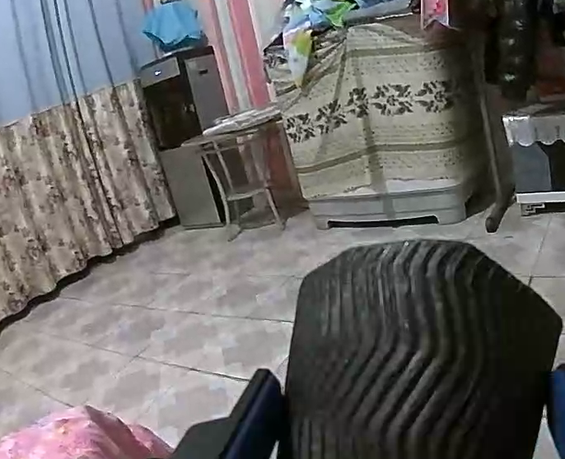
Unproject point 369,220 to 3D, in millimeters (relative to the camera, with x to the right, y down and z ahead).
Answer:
(396, -40, 2286)

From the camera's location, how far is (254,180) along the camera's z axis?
2.925m

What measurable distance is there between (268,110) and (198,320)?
1339mm

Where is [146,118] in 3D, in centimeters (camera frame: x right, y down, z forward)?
(-90.4, -69.9, 314.2)

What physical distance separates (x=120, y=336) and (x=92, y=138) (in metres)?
1.465

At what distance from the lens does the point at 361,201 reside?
226.4cm

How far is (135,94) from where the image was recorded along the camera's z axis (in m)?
3.099

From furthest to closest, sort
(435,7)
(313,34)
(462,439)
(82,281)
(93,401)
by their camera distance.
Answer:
(82,281) > (313,34) > (435,7) > (93,401) > (462,439)

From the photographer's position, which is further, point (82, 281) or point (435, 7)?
point (82, 281)

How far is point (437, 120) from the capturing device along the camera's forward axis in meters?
1.951

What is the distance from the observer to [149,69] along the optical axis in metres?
2.942

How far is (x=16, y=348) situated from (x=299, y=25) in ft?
6.375

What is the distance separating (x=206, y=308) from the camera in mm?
1910

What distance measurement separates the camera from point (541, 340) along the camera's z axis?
0.100 meters

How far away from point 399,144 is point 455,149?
9.39 inches

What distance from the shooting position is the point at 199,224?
10.352 feet

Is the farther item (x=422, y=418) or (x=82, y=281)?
(x=82, y=281)

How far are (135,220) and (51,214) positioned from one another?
60.6 cm

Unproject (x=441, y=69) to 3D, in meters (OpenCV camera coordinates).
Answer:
(0.620, -0.659, 1.911)

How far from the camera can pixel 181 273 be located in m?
2.393

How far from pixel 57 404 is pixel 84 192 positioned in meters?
1.629

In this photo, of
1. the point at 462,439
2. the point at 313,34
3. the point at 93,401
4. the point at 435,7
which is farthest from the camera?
the point at 313,34

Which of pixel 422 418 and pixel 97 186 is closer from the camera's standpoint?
pixel 422 418
